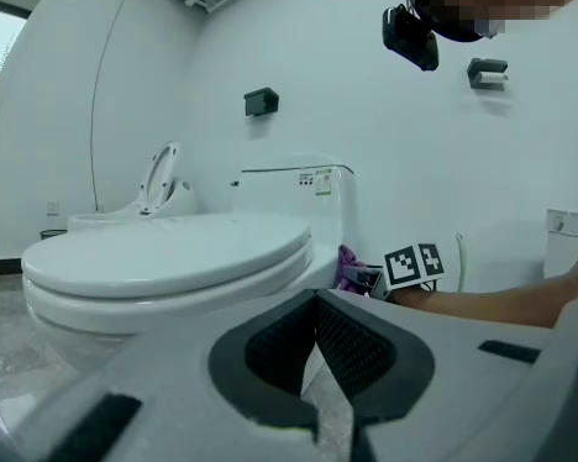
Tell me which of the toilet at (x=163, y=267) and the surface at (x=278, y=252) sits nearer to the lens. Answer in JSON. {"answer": "toilet at (x=163, y=267)"}
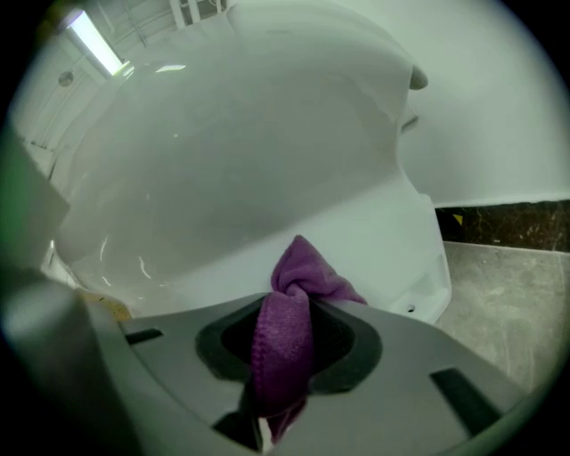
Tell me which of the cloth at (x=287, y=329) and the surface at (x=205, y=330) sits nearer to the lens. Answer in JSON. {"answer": "surface at (x=205, y=330)"}
